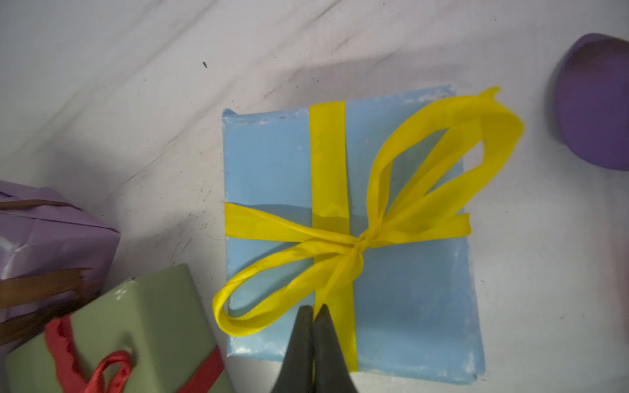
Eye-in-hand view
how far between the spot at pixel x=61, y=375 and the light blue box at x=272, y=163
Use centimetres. about 21.1 centimetres
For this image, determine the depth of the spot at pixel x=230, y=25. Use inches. about 8.9 inches
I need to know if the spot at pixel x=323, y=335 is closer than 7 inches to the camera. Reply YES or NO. YES
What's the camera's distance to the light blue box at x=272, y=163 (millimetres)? about 122 millimetres
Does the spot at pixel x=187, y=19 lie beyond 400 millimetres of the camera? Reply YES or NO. NO
